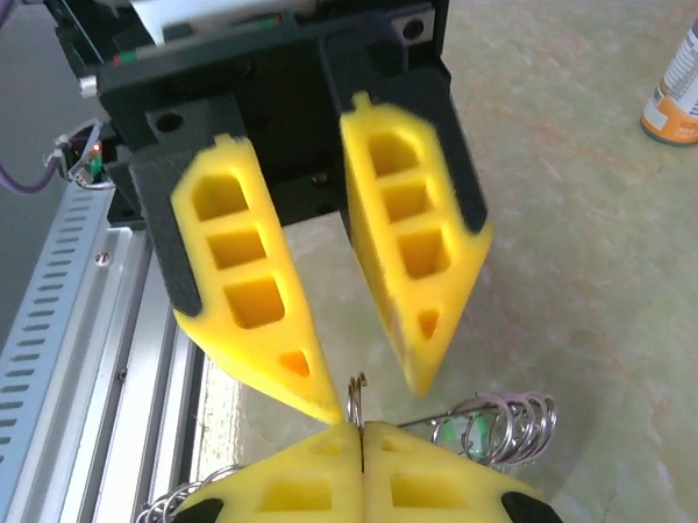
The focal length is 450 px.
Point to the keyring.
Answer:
(356,399)

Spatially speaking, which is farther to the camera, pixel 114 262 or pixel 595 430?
pixel 114 262

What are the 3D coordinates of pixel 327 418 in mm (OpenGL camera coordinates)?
(-4, -33, -93)

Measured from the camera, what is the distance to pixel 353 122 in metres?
0.100

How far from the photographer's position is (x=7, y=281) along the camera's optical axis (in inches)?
13.33

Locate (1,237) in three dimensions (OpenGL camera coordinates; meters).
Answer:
(-0.280, 0.019, -0.364)

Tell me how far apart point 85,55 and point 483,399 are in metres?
0.325

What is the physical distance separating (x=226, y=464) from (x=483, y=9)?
53.9cm

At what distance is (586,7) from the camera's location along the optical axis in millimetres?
516

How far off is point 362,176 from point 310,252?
24.2 centimetres

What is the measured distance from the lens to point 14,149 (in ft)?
1.401

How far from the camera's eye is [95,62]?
28.9 centimetres

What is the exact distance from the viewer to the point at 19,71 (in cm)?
50.4

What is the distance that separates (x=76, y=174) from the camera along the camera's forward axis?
380 millimetres

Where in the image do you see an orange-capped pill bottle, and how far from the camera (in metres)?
(688, 77), 0.340 metres

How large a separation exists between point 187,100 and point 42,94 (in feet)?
1.593

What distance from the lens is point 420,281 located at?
0.094 m

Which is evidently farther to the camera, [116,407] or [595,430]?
[116,407]

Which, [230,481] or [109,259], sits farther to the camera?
[109,259]
